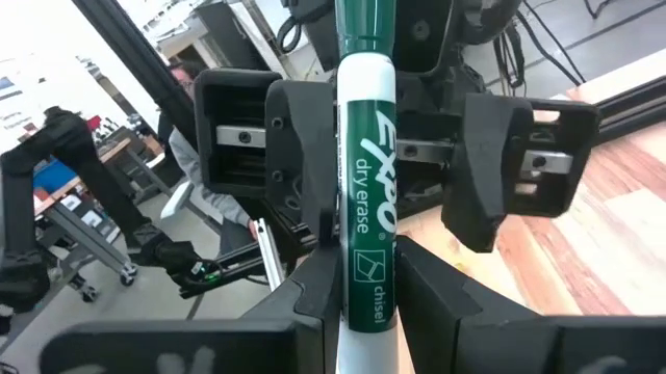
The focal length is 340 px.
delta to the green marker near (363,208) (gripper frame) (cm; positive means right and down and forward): (-0.3, -1.9, -1.3)
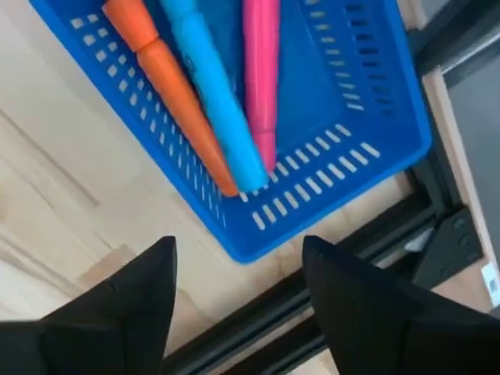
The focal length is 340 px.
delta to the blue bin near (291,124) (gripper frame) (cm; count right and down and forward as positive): (+4.0, -2.1, +11.0)
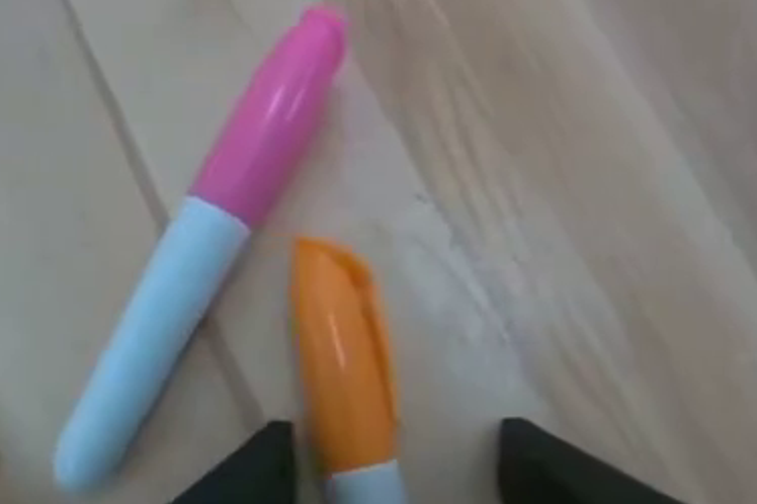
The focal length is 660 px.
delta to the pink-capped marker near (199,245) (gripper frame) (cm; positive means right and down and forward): (-2.9, -3.4, -0.5)
